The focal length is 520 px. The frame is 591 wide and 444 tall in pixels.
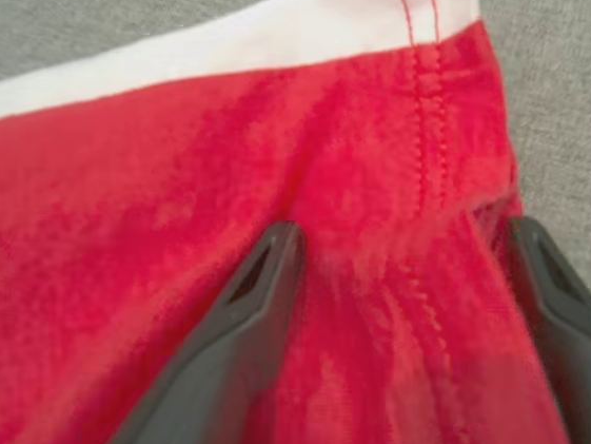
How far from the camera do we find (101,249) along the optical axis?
107 mm

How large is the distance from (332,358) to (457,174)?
0.132 feet

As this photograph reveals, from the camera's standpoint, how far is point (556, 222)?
0.090m

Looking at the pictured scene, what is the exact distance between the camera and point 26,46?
0.464 feet

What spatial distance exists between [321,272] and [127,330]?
35 mm

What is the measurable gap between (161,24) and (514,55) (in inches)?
3.40

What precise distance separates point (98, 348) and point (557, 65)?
0.351 ft

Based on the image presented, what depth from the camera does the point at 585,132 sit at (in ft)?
0.316

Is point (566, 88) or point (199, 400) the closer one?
point (199, 400)

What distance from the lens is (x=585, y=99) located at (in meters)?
0.100

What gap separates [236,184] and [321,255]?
0.079 ft

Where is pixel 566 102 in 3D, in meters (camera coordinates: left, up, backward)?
(-0.056, 0.025, -0.101)

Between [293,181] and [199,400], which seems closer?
[199,400]

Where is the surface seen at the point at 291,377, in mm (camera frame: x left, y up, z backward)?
(0, -25, -88)

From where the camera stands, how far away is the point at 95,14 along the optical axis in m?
0.142

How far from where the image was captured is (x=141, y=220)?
10.8 cm

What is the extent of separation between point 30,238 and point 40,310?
0.60 inches

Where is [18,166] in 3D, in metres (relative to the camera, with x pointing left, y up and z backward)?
(0.058, 0.012, -0.120)

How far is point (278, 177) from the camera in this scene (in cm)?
10.6

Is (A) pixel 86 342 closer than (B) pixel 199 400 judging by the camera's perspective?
No

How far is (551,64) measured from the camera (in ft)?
0.347
